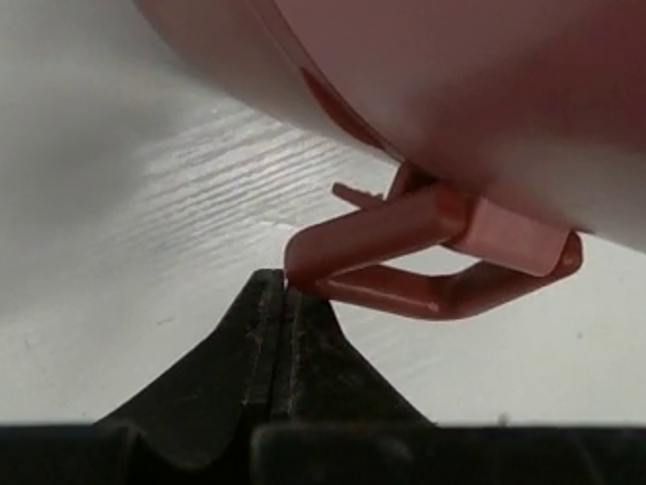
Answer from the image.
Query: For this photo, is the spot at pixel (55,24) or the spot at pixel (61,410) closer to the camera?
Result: The spot at pixel (55,24)
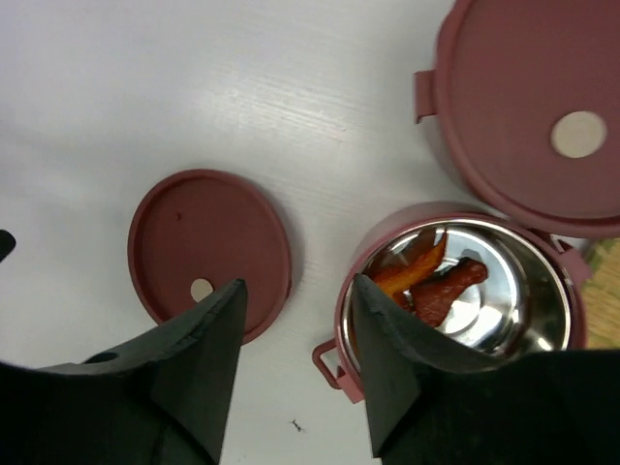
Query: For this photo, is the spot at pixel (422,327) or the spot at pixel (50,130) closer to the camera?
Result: The spot at pixel (422,327)
